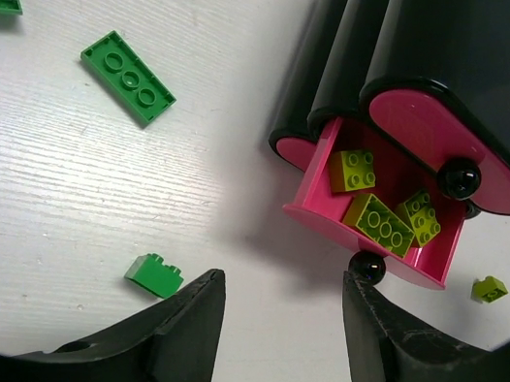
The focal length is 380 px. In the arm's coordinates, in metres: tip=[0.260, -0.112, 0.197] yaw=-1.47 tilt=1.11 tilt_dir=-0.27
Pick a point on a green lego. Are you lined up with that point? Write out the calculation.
Green lego: at (112, 60)
Where the gripper would land, going straight down: (161, 277)
Error right in the image: about -0.038 m
Error up in the image: about 0.161 m
Image right, in the arm's axes = (cos(yaw), sin(yaw)) = (cos(-1.47), sin(-1.47)) = (0.101, -0.995)
Image up, in the arm's axes = (-sin(yaw), cos(yaw)) = (0.995, 0.101)
Move = error right * image right + error up * image up = -0.038 * (0.101, -0.995) + 0.161 * (0.995, 0.101) = (0.156, 0.054) m
New position = tip + move = (0.260, -0.112) + (0.156, 0.054) = (0.416, -0.058) m
Distance to move = sqrt(0.156^2 + 0.054^2) = 0.165 m
Lined up (within 0.02 m)? 0.165 >= 0.02, so no
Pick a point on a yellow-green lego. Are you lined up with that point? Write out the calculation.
Yellow-green lego: at (368, 215)
Where the gripper would land, going straight down: (161, 277)
Error right in the image: about 0.144 m
Error up in the image: about 0.050 m
Image right, in the arm's axes = (cos(yaw), sin(yaw)) = (cos(-1.47), sin(-1.47)) = (0.101, -0.995)
Image up, in the arm's axes = (-sin(yaw), cos(yaw)) = (0.995, 0.101)
Move = error right * image right + error up * image up = 0.144 * (0.101, -0.995) + 0.050 * (0.995, 0.101) = (0.064, -0.138) m
New position = tip + move = (0.260, -0.112) + (0.064, -0.138) = (0.324, -0.250) m
Distance to move = sqrt(0.064^2 + (-0.138)^2) = 0.152 m
Lined up (within 0.02 m)? 0.152 >= 0.02, so no
